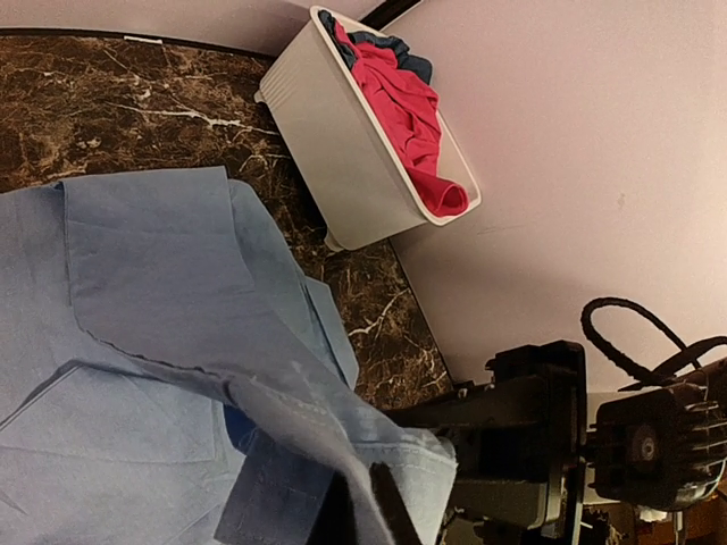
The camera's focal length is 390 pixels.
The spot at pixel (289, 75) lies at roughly 48.7 cm from the camera.
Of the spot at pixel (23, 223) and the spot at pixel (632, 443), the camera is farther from the spot at pixel (23, 223).
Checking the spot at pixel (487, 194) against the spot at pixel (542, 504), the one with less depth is the spot at pixel (542, 504).
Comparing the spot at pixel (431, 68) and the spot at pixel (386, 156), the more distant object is the spot at pixel (431, 68).
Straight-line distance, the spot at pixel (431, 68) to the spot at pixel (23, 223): 65.9 cm.
